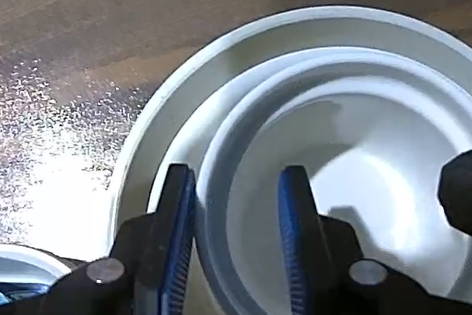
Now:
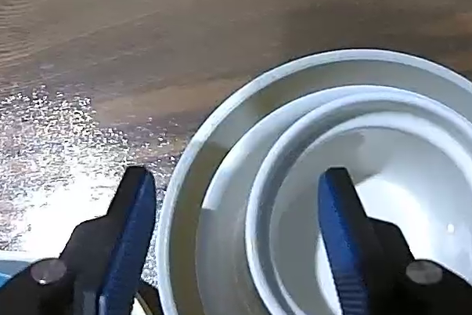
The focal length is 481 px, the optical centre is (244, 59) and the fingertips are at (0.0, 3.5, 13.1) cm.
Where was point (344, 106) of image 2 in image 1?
[313, 70]
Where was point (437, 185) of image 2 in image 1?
[425, 156]
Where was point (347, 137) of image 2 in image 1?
[318, 105]
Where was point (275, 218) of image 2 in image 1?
[237, 199]
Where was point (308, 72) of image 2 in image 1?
[273, 33]
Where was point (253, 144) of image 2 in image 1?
[209, 116]
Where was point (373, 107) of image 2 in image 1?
[347, 70]
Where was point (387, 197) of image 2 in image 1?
[366, 171]
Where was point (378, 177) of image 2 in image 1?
[357, 149]
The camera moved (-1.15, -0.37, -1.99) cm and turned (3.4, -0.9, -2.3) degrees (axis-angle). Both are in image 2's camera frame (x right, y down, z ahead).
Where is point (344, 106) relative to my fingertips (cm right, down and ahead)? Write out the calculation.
Same point in image 1: (313, 70)
Lens distortion: too large to triangulate
Depth by eye ≈ 15.5 cm
Right of the camera = (x − centre x) × depth ÷ focal length = (344 − 244) × 15.5 ÷ 481 = 3.2 cm
Down from the camera = (y − centre y) × depth ÷ focal length = (106 − 59) × 15.5 ÷ 481 = 1.5 cm
From the fingertips = (right, down, depth) − fingertips = (3.2, 1.5, 15.5) − (0.0, 3.5, 13.1) = (3.2, -2.0, 2.4) cm
Would closing now pinch that exact spot? no
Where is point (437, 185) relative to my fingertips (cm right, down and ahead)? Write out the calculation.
Same point in image 1: (425, 156)
Lens distortion: too large to triangulate
Depth by eye ≈ 15.5 cm
Right of the camera ≈ 6.8 cm
Down from the camera ≈ 4.4 cm
From the fingertips = (right, down, depth) − fingertips = (6.8, 4.4, 15.5) − (0.0, 3.5, 13.1) = (6.8, 0.9, 2.4) cm
Would closing now pinch that exact spot? no
